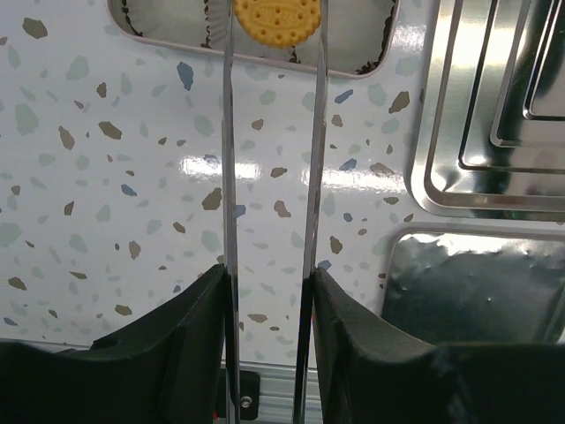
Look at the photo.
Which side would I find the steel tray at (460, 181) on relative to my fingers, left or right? right
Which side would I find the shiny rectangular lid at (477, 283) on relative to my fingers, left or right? right
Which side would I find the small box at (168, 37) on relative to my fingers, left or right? left
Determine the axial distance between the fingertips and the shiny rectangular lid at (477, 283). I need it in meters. 0.094 m
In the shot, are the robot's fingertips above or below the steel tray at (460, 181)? below
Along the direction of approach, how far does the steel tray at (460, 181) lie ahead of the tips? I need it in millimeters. 142 mm
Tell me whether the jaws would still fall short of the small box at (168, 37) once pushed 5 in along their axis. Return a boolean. true
